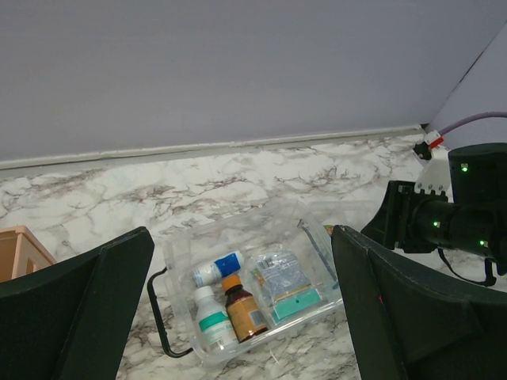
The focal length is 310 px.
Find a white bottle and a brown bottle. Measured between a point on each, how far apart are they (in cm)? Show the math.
White bottle: pixel (214, 321), depth ~ 42.0 cm
Brown bottle: pixel (247, 318), depth ~ 42.9 cm
Difference across the image ~ 4.5 cm
Depth difference = 42.9 - 42.0 = 0.9 cm
Total distance = sqrt(difference across the image**2 + depth difference**2) = sqrt(4.5**2 + 0.9**2) = 4.6 cm
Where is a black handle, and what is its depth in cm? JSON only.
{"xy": [159, 321], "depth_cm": 41.4}
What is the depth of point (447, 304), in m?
0.062
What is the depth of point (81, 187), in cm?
56.7
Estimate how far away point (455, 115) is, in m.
0.790
